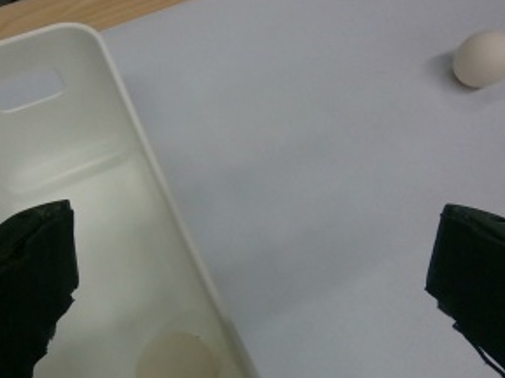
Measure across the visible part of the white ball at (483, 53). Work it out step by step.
True span: about 3.8 cm
Opposite edges: (473, 34), (497, 81)
Span in pixels = sqrt((497 - 473)^2 + (81 - 34)^2) = 53 px
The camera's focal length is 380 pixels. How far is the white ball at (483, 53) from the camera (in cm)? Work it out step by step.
Distance from the camera = focal length * true span / span in pixels = 380 * 3.8 / 53 = 27.2 cm
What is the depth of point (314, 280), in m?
0.237
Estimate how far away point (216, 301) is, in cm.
13.9
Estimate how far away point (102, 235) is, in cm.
24.9
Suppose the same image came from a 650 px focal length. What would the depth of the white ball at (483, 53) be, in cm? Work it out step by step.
Distance from the camera = focal length * true span / span in pixels = 650 * 3.8 / 53 = 46.6 cm
